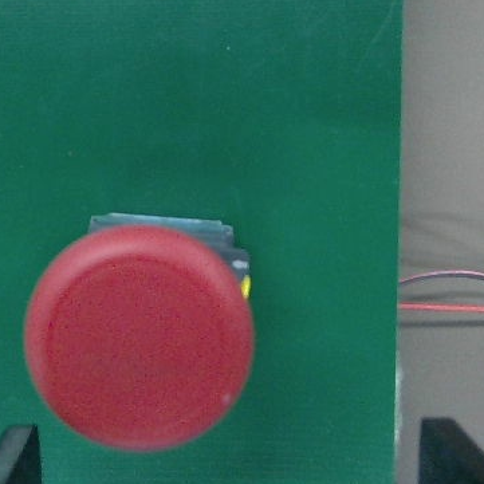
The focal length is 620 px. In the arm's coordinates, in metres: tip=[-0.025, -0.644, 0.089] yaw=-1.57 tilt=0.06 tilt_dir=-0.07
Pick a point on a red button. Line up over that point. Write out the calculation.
Red button: at (140, 331)
Where the gripper would land: (221, 409)
Offset right in the picture: about -0.020 m
Offset up in the picture: about 0.033 m
Picture right, in the arm's axes = (cos(yaw), sin(yaw)) = (cos(-1.57), sin(-1.57)) = (0.001, -1.000)
Picture up, in the arm's axes = (-sin(yaw), cos(yaw)) = (1.000, 0.001)
Move = offset right * picture right + offset up * picture up = -0.020 * (0.001, -1.000) + 0.033 * (1.000, 0.001) = (0.033, 0.020) m
Target = tip + move = (-0.025, -0.644) + (0.033, 0.020) = (0.008, -0.624) m
Distance to move = sqrt(0.033^2 + 0.020^2) = 0.039 m
Lined up before the move (within 0.02 m)? 0.039 >= 0.02, so no
